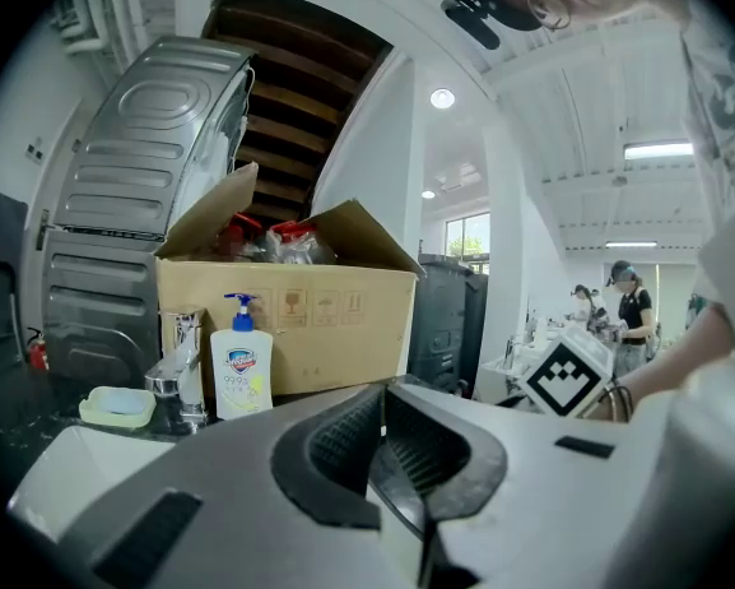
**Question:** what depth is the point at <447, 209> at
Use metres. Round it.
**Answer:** 5.30 metres.

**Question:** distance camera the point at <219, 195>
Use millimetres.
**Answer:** 281 millimetres.

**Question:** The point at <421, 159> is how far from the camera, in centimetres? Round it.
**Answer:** 79 centimetres.

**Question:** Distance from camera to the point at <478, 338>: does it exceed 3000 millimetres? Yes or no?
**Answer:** No.

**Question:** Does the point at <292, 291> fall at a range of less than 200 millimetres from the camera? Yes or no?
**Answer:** No.

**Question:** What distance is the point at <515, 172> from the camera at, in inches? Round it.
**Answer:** 40 inches.

